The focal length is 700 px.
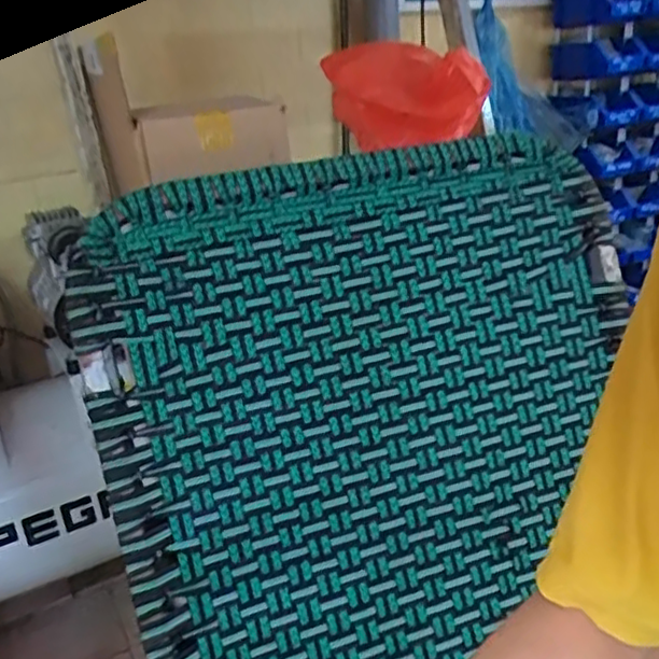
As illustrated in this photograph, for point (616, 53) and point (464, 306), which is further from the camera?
point (616, 53)

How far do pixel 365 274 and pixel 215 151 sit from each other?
0.792 feet

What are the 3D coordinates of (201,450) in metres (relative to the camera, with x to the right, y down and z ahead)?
(-0.131, 0.124, 0.720)

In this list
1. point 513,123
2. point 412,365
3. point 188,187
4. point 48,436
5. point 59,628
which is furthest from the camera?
point 513,123

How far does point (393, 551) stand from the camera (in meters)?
0.769

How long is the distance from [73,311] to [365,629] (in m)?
0.449

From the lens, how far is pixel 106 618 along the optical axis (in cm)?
137.8

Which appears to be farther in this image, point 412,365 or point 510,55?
point 510,55

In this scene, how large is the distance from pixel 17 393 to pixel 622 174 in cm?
160.8

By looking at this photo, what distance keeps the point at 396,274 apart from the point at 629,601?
0.507 m

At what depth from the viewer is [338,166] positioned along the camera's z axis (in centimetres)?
78.0

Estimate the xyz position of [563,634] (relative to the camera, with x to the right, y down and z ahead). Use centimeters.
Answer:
(11.8, 15.3, 35.3)

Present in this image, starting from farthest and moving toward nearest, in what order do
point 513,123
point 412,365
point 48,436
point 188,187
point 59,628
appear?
point 513,123
point 59,628
point 48,436
point 412,365
point 188,187

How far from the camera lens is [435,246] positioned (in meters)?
0.818

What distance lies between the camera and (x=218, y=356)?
73.1 cm

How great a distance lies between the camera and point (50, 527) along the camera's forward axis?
1146mm

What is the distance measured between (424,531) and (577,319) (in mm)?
322

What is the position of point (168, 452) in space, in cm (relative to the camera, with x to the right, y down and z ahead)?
(-16.3, 12.5, 71.1)

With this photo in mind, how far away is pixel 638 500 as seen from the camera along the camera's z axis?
32.4 cm

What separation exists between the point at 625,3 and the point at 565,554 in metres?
1.802

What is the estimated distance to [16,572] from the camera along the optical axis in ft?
3.783

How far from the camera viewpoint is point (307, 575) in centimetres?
73.6
